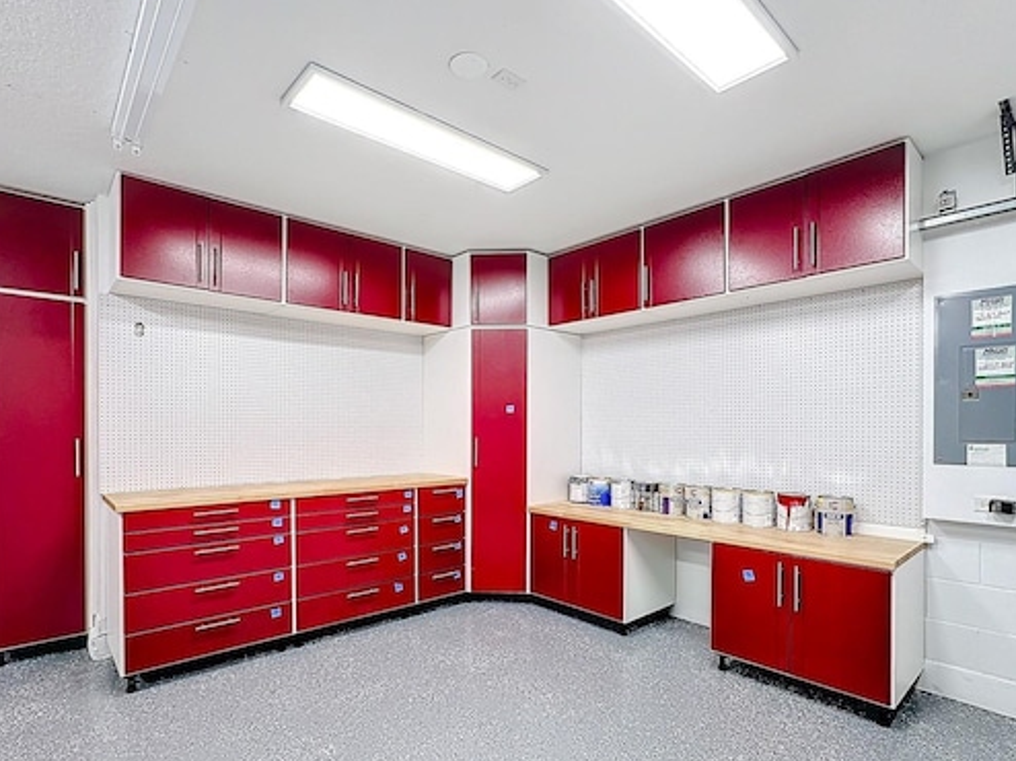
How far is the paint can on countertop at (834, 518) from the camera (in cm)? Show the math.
Endpoints: (835, 495), (835, 535)
Actual size: about 22.2 cm
Size in the image = 535 - 495 = 40 px
Focal length: about 570 px
Depth = focal length * actual size / size in the image = 570 * 22.2 / 40 = 316.4 cm
